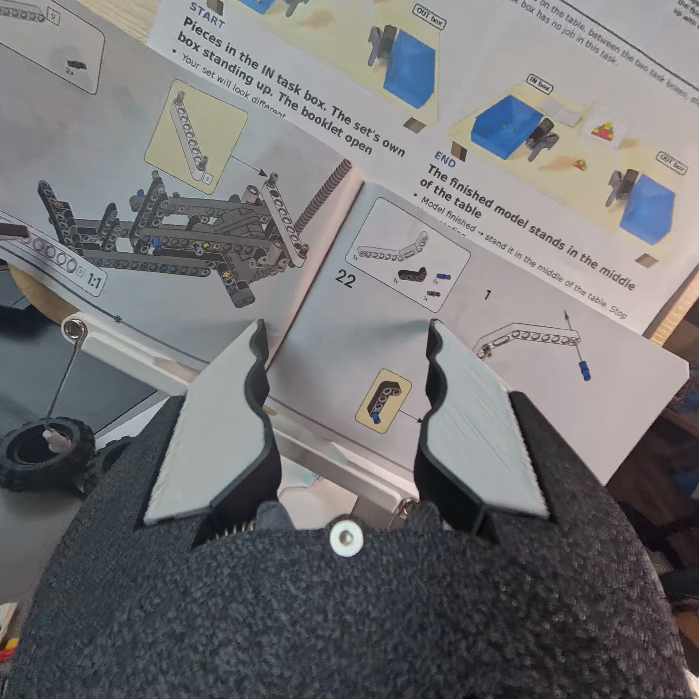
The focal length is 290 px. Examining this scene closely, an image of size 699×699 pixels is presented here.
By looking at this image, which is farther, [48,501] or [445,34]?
[48,501]

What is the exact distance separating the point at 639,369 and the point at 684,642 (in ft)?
0.84

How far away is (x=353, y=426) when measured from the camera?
155 millimetres

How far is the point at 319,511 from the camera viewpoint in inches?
11.51

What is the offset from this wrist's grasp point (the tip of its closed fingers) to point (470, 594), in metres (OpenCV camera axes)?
(0.019, 0.052, -0.108)

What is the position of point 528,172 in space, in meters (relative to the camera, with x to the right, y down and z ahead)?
(0.086, -0.086, 0.141)

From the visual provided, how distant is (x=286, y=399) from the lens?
15.5cm

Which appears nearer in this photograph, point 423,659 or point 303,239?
point 423,659

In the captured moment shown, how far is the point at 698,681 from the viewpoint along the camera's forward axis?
0.592 ft

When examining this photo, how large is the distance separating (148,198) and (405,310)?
0.461 feet

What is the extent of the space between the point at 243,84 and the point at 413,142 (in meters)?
0.09

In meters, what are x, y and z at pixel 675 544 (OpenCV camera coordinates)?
(1.803, 1.076, 1.622)

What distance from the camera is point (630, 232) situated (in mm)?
143

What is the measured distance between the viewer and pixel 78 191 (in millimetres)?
149

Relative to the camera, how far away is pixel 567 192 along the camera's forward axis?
0.14 meters

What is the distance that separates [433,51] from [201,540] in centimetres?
20.5

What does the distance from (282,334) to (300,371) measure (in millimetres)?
21

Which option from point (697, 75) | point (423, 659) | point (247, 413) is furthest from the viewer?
point (697, 75)

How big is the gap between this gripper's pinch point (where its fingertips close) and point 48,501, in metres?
0.26

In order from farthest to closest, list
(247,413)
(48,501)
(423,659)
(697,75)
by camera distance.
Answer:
(48,501)
(697,75)
(247,413)
(423,659)

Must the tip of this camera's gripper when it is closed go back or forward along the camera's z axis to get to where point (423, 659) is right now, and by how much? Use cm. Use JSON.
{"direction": "back", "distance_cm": 11.3}

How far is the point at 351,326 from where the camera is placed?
0.493 feet

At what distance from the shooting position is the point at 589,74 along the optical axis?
13.6 cm

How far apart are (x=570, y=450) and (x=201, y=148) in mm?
190

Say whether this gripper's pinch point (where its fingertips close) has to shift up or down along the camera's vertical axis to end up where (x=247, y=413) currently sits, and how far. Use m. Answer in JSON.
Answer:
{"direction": "down", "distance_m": 0.032}

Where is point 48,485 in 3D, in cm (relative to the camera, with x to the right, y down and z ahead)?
(-21.7, 9.8, 21.2)
